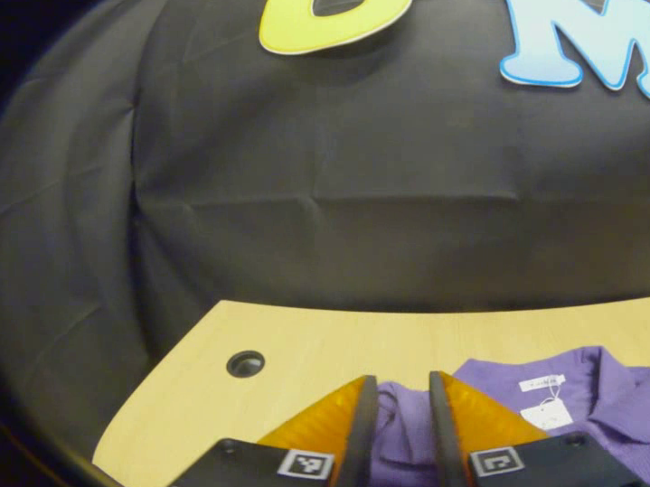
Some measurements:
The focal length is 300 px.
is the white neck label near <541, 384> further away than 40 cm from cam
Nope.

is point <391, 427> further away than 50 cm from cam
Nope.

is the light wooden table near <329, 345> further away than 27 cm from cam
Yep.

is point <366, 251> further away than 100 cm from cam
Nope.

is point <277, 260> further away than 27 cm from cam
Yep.

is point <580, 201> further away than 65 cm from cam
Nope.

